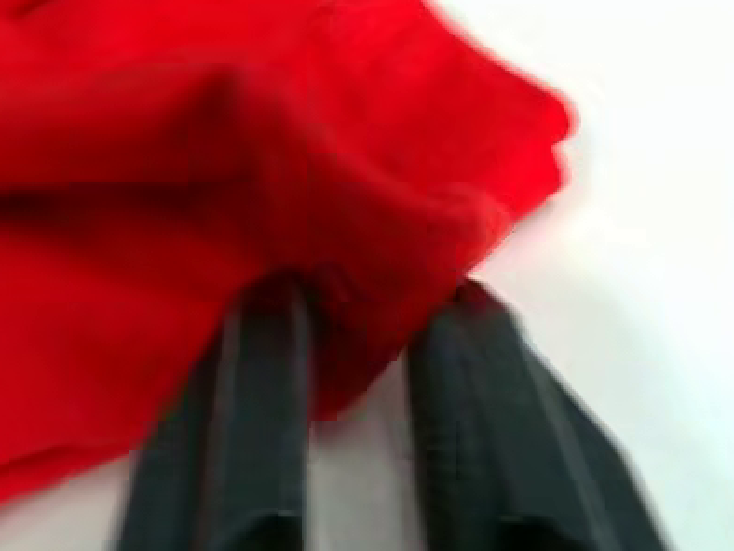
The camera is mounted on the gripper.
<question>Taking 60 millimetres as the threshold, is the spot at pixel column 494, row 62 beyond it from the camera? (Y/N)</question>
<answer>Y</answer>
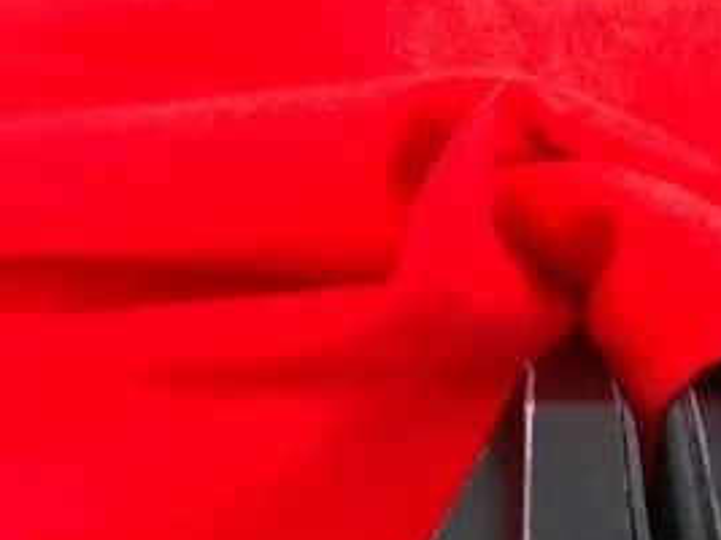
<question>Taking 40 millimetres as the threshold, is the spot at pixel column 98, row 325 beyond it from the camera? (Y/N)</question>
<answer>Y</answer>
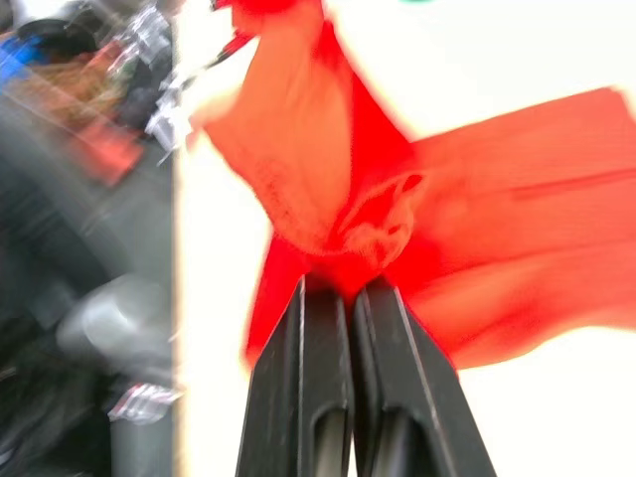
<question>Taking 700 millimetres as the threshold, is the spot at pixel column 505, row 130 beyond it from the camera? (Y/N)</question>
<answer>N</answer>
